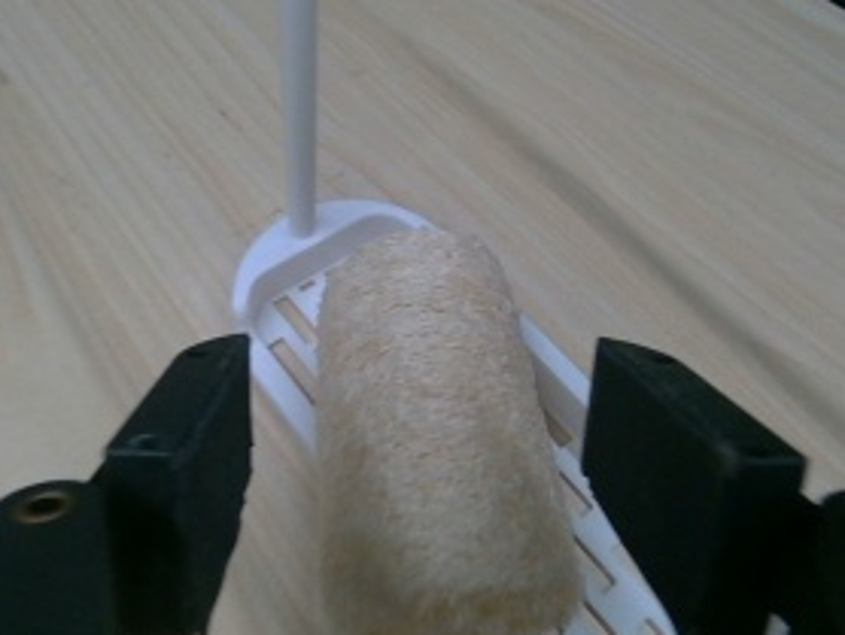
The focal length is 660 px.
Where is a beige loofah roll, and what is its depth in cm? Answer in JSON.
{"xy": [448, 569], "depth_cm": 11.1}
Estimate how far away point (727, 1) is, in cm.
27.9
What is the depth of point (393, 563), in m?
0.12
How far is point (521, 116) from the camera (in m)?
0.24
